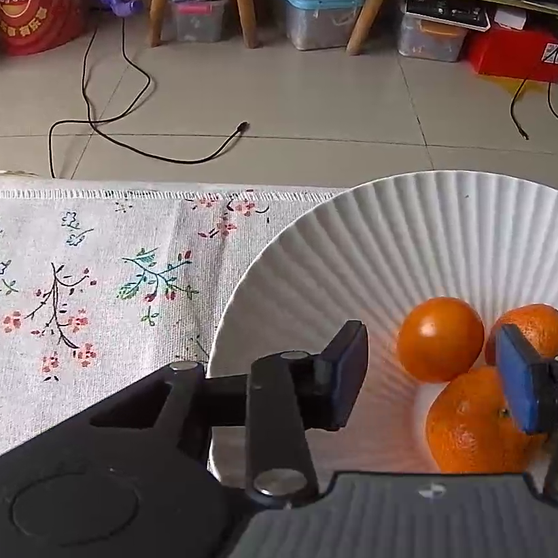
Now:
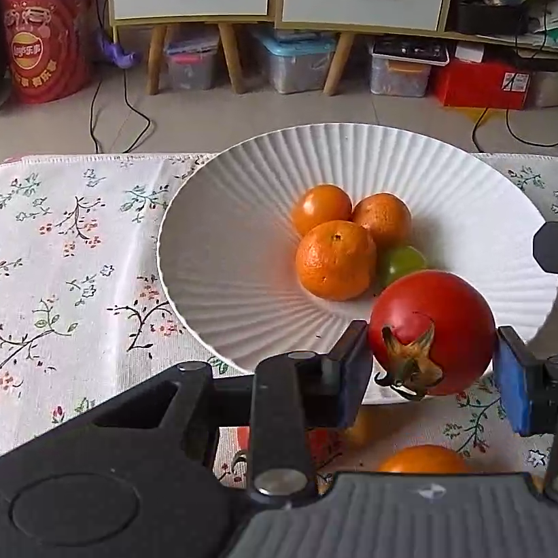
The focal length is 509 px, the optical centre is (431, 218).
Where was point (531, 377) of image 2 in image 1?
on the gripper
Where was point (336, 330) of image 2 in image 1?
hidden
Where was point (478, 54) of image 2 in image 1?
[519, 21]
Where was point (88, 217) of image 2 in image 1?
[73, 304]
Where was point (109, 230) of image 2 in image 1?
[108, 333]
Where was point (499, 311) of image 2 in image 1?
out of view
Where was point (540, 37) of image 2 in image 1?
out of view
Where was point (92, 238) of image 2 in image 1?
[83, 347]
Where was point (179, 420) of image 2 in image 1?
on the gripper
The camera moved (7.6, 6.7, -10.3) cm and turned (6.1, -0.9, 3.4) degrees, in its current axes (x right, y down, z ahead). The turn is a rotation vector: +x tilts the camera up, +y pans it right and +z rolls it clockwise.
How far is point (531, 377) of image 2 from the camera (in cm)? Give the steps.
Same point in image 1: it moves with the camera, so can't triangulate
Depth ≈ 10.7 cm
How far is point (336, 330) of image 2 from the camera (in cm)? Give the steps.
Same point in image 1: hidden, so can't triangulate
Depth ≈ 23.8 cm
